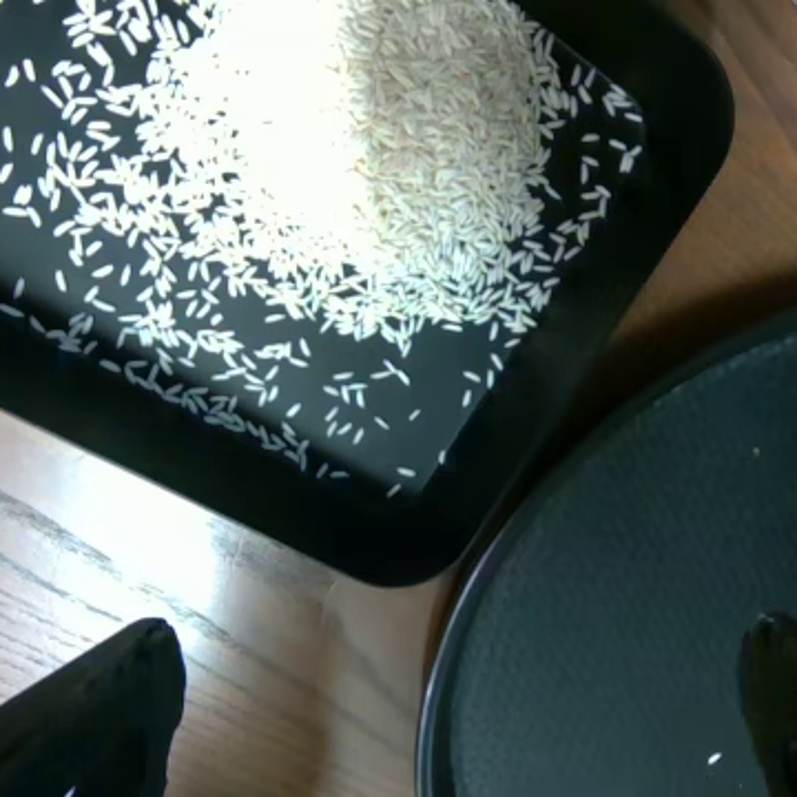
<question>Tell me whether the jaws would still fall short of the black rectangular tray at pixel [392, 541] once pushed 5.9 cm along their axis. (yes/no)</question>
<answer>yes</answer>
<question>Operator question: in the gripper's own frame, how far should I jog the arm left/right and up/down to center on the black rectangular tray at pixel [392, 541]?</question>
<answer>2.4 cm to the left; 8.1 cm down</answer>
